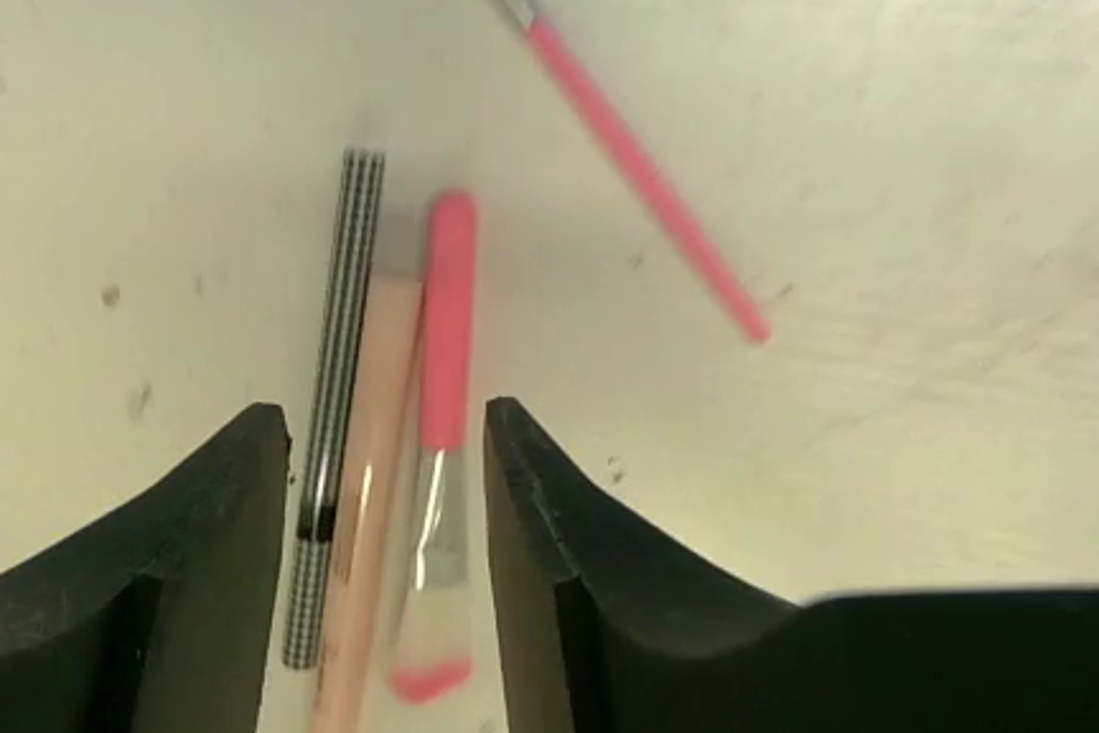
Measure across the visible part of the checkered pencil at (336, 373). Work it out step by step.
Real size ~ 13.0 cm
Edge pixels: (299, 671), (365, 150)
Size in the image = sqrt((365 - 299)**2 + (671 - 150)**2) = 525 px
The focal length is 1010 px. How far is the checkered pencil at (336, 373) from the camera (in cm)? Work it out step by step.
Depth = focal length * real size / size in the image = 1010 * 13.0 / 525 = 25.0 cm
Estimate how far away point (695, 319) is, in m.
0.220
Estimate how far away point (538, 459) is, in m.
0.114
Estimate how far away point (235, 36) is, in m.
0.233
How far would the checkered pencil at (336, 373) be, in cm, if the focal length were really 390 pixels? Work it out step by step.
Depth = focal length * real size / size in the image = 390 * 13.0 / 525 = 9.7 cm
